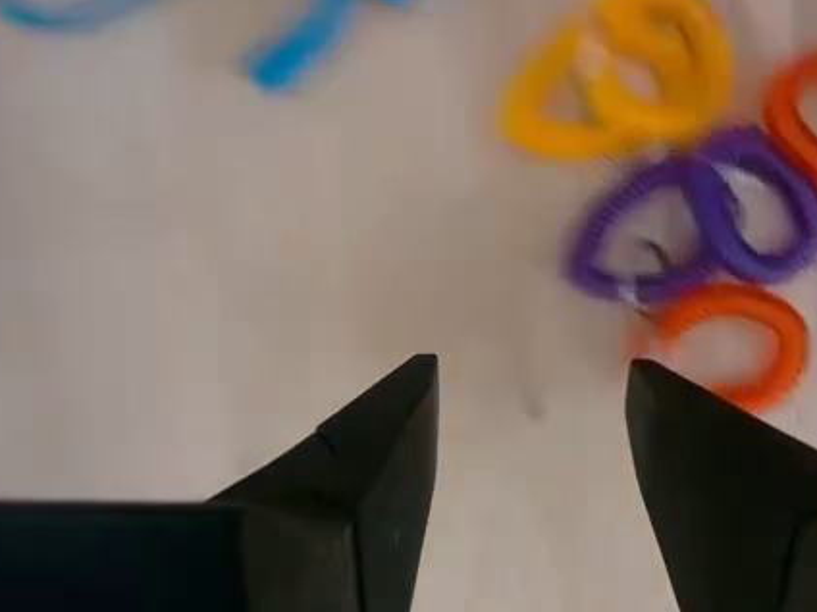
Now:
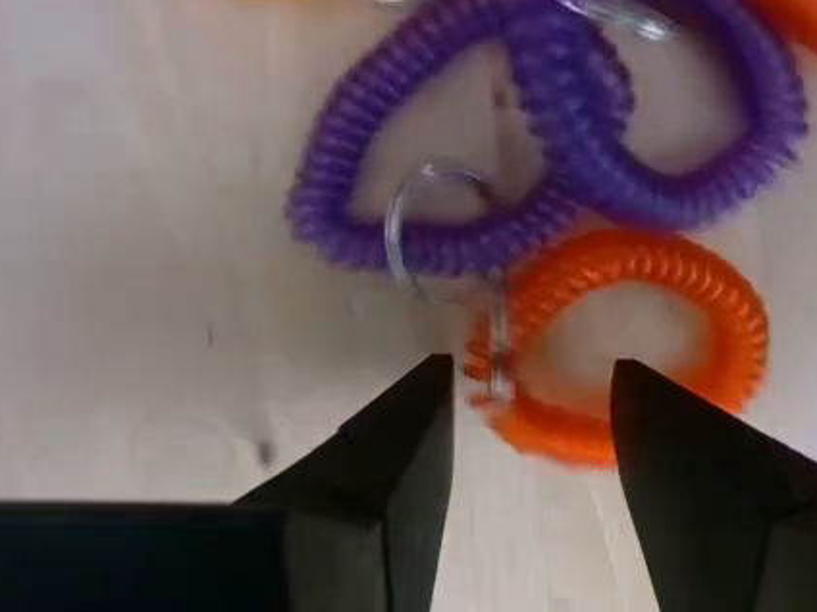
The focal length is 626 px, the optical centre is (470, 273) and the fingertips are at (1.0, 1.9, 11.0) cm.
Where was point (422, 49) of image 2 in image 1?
[642, 183]
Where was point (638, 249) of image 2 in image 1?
[738, 296]
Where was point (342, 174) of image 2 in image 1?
[589, 244]
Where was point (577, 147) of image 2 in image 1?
[718, 238]
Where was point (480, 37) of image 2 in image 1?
[666, 182]
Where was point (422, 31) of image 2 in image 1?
[638, 177]
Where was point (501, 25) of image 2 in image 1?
[678, 176]
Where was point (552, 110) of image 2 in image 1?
[705, 218]
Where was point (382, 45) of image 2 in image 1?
[618, 184]
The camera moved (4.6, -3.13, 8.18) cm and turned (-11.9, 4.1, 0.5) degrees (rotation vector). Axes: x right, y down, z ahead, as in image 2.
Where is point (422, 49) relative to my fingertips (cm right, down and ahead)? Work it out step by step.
Same point in image 1: (642, 183)
Lens distortion: small
With the camera's turn undone = (642, 183) rotated by (11.9, -4.1, -0.5) degrees = (601, 46)
Shift in x = 601 - 422 = 179 px
Pixels from centre = 601 - 470 = 131 px
Depth = (focal length * move right - pixels from centre * move ahead) / shift = (626 * 4.6 - 131 * 8.18) / 179 = (2879.6 - 1071.58) / 179 = 1808.02 / 179 = 10.1 cm
Right of the camera = (x - centre x) * depth / focal length = (422 - 470) * 10.1 / 626 = -0.8 cm
Down from the camera = (y - centre y) * depth / focal length = (49 - 273) * 10.1 / 626 = -3.6 cm
From the fingertips = (right, down, depth) - fingertips = (-0.8, -3.6, 10.1) - (1.0, 1.9, 11.0) = (-1.8, -5.5, -0.9) cm
Between the fingers? no
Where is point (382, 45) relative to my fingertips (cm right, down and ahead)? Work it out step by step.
Same point in image 1: (618, 184)
Lens distortion: small
With the camera's turn undone = (618, 184) rotated by (11.9, -4.1, -0.5) degrees = (576, 46)
Shift in x = 576 - 382 = 194 px
Pixels from centre = 576 - 470 = 106 px
Depth = (focal length * move right - pixels from centre * move ahead) / shift = (626 * 4.6 - 106 * 8.18) / 194 = (2879.6 - 867.08) / 194 = 2012.52 / 194 = 10.4 cm
Right of the camera = (x - centre x) * depth / focal length = (382 - 470) * 10.4 / 626 = -1.5 cm
Down from the camera = (y - centre y) * depth / focal length = (45 - 273) * 10.4 / 626 = -3.8 cm
From the fingertips = (right, down, depth) - fingertips = (-1.5, -3.8, 10.4) - (1.0, 1.9, 11.0) = (-2.5, -5.7, -0.6) cm
Between the fingers? no
